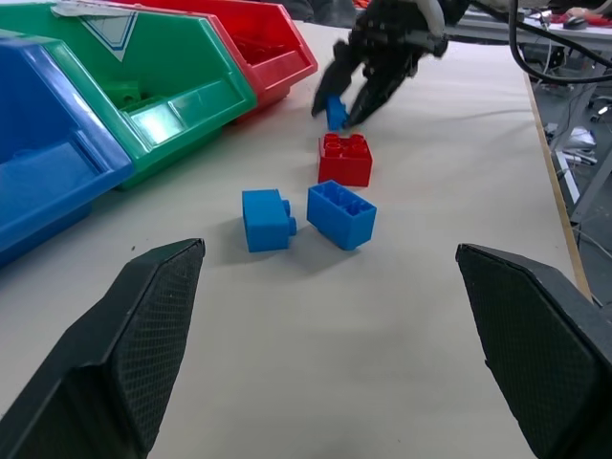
Question: For this photo, is the blue block near (342, 215) or the red block near (345, 158) closer to the camera?
(1) the red block
(2) the blue block
Answer: 2

Question: The blue block near (342, 215) — how wide is it in reality?
(1) 1.4 centimeters
(2) 0.8 centimeters
(3) 4.4 centimeters
(4) 2.5 centimeters
Answer: 4

Question: From the camera, how far is the glossy green plastic bin near (187, 96)?
(1) 36.7 centimeters
(2) 23.1 centimeters
Answer: 2

Question: What would the blue block near (342, 215) measure tip to tip?
(1) 3.7 centimeters
(2) 8.0 centimeters
Answer: 1

